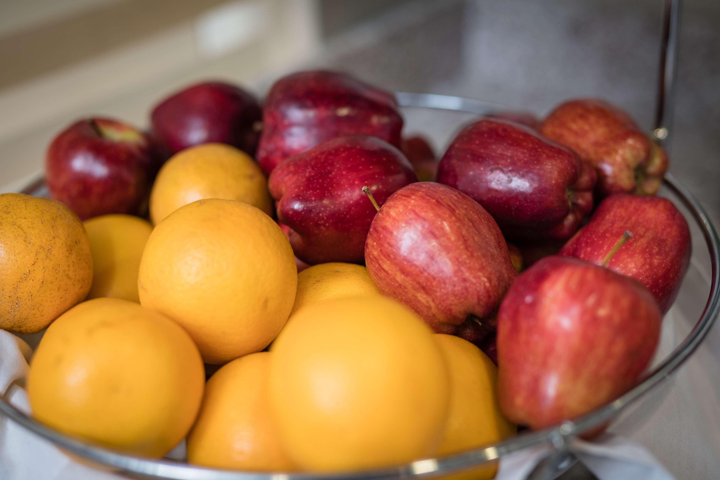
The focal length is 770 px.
**Please check if the red delicious apple at (x=571, y=340)'s width goes beyond 3.4 cm.
A: Yes
B: No**
A

